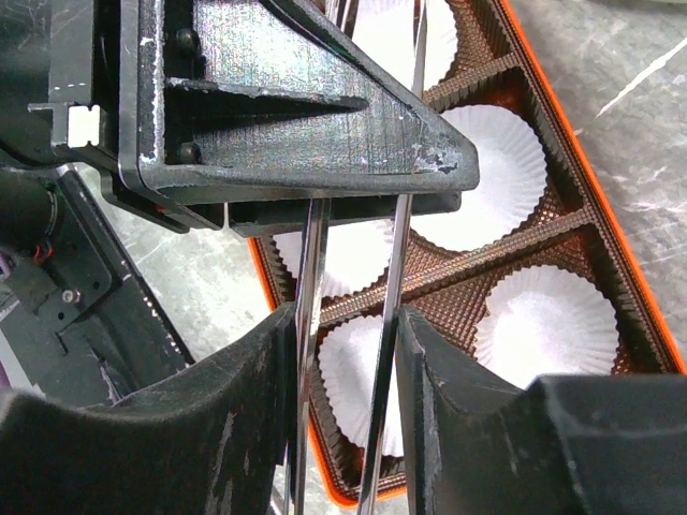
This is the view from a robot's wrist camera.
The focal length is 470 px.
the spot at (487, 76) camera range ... 275 mm.
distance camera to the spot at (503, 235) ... 281 mm.
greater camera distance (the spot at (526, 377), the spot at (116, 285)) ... The spot at (116, 285).
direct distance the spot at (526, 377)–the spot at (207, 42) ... 252 mm.
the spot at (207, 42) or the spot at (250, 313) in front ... The spot at (207, 42).
